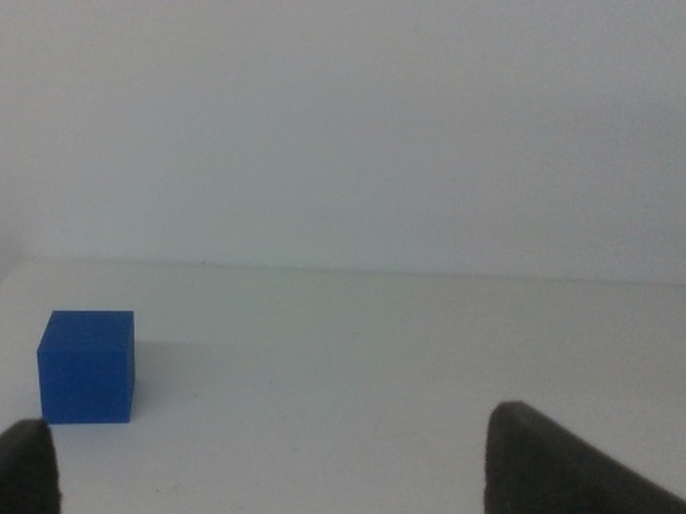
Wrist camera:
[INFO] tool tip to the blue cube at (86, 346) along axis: 27.6 centimetres
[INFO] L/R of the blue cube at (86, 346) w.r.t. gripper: left
